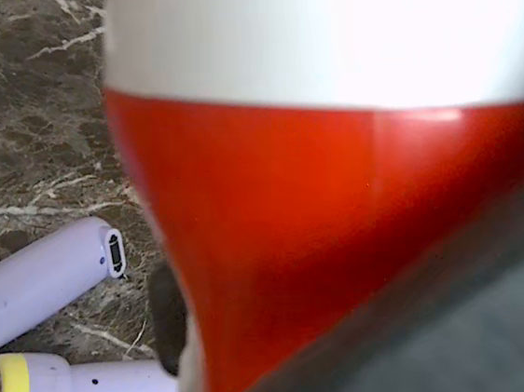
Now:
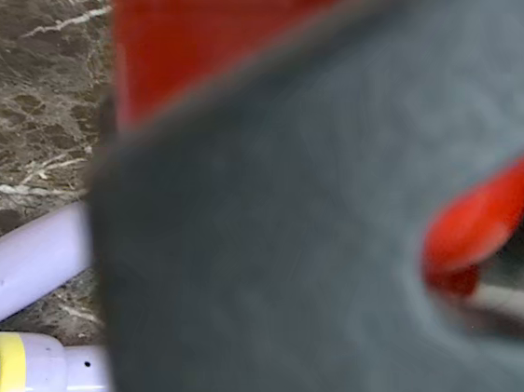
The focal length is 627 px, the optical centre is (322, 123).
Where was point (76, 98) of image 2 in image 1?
[84, 115]
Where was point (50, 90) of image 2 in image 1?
[57, 110]
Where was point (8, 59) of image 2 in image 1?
[14, 81]
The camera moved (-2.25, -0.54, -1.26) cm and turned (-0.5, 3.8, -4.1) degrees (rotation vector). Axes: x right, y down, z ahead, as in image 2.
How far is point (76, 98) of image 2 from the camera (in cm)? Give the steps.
Same point in image 1: (84, 115)
Lens distortion: small
Without the rotation = (84, 115) rotated by (0.5, -3.8, 4.1) degrees = (37, 90)
Shift in x = 37 - 76 = -39 px
Pixels from centre = 37 - 322 = -285 px
Depth = (focal length × move right - pixels from centre × move ahead) / shift = (627 × (-2.25) - (-285) × (-1.26)) / (-39) = (-1410.75 - 359.1) / (-39) = -1769.85 / (-39) = 45.4 cm
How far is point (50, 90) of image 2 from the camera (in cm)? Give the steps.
Same point in image 1: (57, 110)
Lens distortion: small
Without the rotation = (57, 110) rotated by (0.5, -3.8, 4.1) degrees = (8, 83)
Shift in x = 8 - 50 = -42 px
Pixels from centre = 8 - 322 = -314 px
Depth = (focal length × move right - pixels from centre × move ahead) / shift = (627 × (-2.25) - (-314) × (-1.26)) / (-42) = (-1410.75 - 395.64) / (-42) = -1806.39 / (-42) = 43.0 cm
